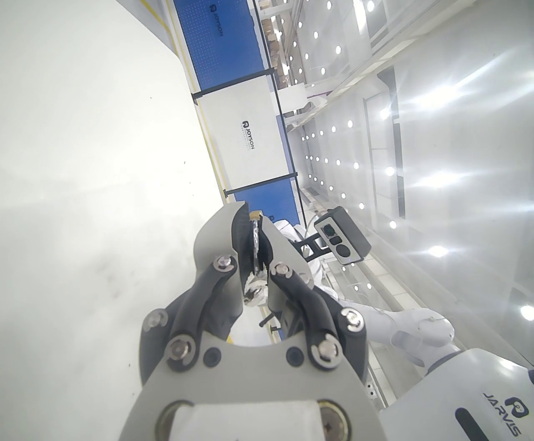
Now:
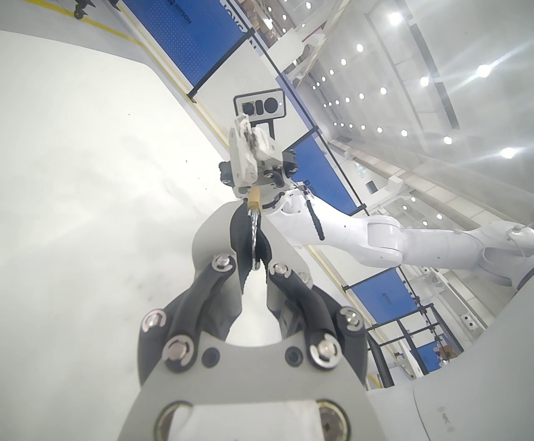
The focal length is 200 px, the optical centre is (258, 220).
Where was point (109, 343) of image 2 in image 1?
[63, 333]
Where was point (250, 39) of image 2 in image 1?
[268, 76]
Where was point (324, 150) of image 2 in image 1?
[296, 194]
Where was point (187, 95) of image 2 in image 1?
[192, 95]
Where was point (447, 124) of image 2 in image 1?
[396, 211]
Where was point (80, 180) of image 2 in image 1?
[86, 146]
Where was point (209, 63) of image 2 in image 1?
[223, 77]
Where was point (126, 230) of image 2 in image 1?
[113, 214]
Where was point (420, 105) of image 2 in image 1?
[380, 188]
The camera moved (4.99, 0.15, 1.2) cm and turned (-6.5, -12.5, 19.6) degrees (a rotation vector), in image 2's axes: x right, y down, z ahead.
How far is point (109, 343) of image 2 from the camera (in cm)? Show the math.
Same point in image 1: (63, 333)
Lens distortion: too large to triangulate
Estimated depth ≈ 16.6 cm
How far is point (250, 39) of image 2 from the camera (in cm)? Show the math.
Same point in image 1: (268, 76)
Lens distortion: too large to triangulate
Estimated depth ≈ 233.9 cm
